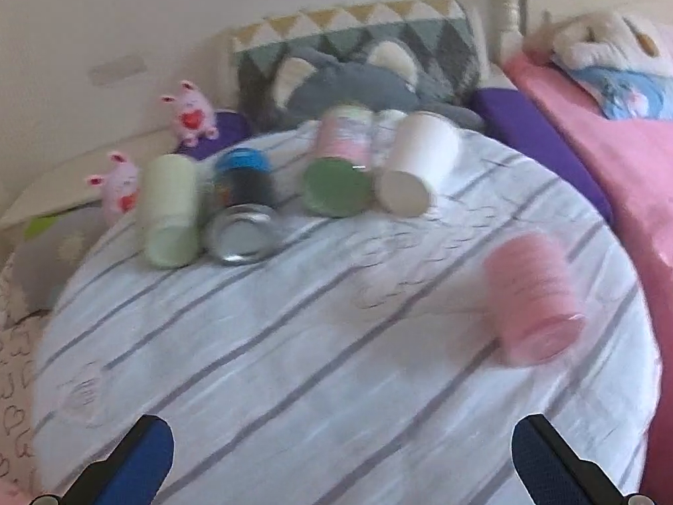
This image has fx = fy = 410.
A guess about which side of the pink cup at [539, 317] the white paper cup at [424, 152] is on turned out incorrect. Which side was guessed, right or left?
right
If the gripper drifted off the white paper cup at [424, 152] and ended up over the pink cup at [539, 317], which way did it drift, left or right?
right
